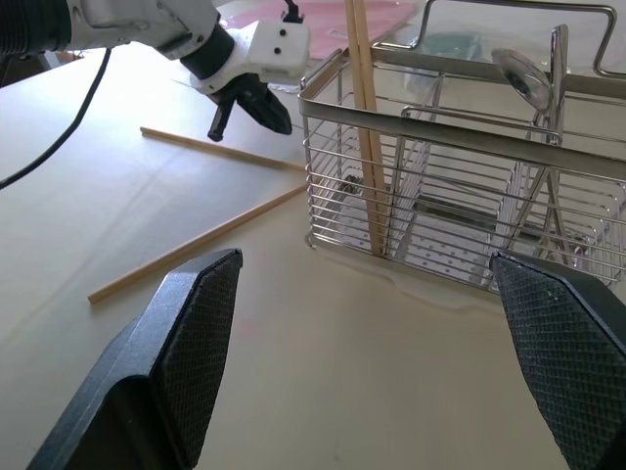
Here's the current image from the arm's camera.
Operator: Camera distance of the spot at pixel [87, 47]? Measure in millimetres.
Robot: Depth: 268 mm.
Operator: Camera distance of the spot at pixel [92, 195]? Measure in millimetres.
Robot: Depth: 403 mm.
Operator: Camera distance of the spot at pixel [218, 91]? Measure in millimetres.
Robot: Depth: 371 mm.
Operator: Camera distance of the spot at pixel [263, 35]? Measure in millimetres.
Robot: Depth: 340 mm.
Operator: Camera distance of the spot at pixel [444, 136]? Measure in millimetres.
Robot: Depth: 197 mm.
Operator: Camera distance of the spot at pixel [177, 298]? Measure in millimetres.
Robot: Depth: 70 mm.
